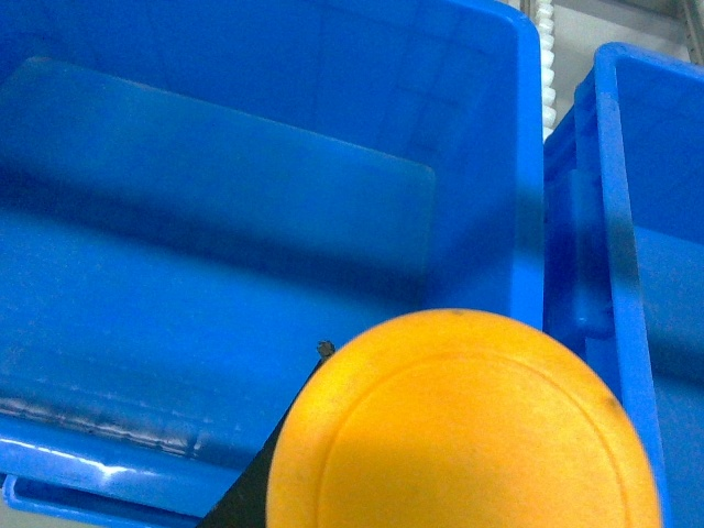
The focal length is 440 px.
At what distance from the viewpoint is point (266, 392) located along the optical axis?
31.4cm

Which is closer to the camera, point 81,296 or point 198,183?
point 81,296

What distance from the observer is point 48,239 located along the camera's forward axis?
1.099ft

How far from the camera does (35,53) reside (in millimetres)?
397

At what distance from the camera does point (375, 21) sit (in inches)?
12.14

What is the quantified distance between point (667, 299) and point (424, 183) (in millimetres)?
257

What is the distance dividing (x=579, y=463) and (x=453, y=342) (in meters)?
0.03

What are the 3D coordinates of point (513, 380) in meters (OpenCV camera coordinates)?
(0.025, 0.017, 0.072)

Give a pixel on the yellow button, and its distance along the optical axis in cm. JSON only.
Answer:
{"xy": [461, 424], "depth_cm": 6.9}

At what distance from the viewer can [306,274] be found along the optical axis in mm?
361

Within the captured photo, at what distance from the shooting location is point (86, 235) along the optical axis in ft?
1.12

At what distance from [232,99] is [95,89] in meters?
0.12

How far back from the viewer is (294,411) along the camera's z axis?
0.07 metres

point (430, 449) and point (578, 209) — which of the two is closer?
point (430, 449)

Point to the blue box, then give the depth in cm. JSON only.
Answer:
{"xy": [264, 221], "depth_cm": 37.5}

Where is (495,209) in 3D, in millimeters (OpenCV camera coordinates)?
(78, -37, 250)

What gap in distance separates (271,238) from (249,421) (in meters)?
0.15

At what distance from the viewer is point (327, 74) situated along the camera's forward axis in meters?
0.36

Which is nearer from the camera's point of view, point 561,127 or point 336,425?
point 336,425
